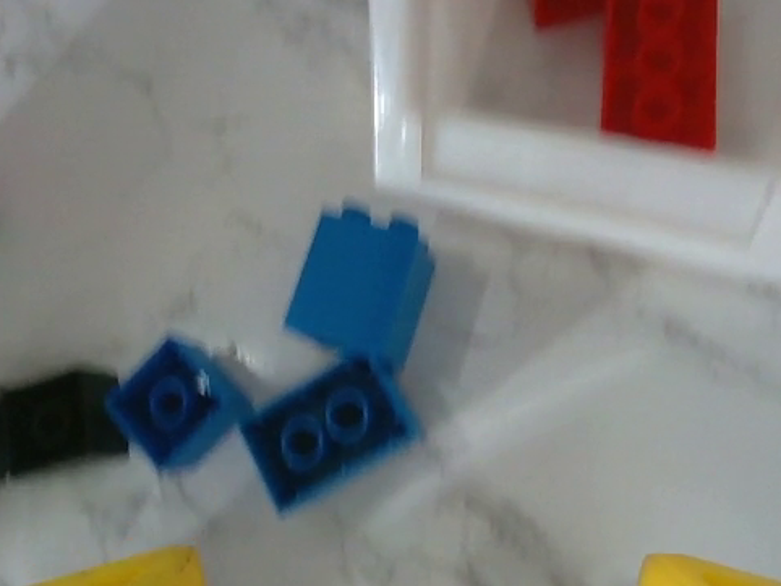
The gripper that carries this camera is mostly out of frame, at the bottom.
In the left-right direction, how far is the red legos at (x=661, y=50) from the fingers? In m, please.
Right: 0.069 meters

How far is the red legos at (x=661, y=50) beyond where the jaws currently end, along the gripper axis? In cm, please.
13.3 centimeters

